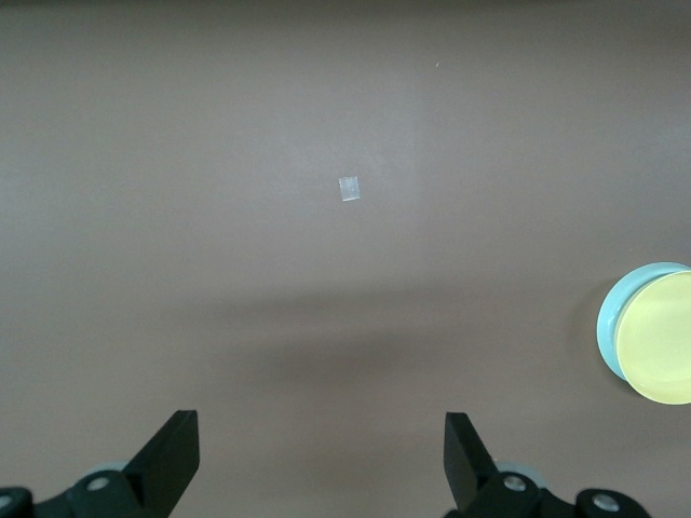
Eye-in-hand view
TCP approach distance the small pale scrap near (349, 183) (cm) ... 40.0
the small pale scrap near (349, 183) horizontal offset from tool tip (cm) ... right: 1.0
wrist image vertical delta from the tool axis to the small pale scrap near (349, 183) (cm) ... up: 13.3
